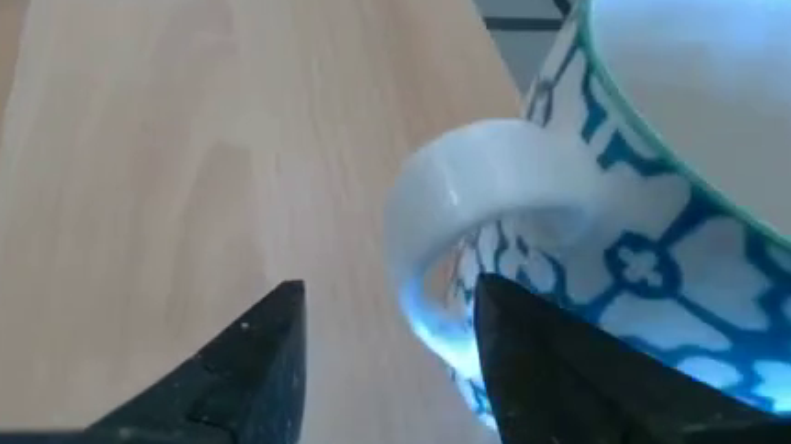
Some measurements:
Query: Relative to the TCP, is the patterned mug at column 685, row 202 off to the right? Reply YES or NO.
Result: YES.
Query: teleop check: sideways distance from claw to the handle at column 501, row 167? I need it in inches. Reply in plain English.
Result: Taken left-right from the claw, the handle at column 501, row 167 is located 0.7 in to the right.
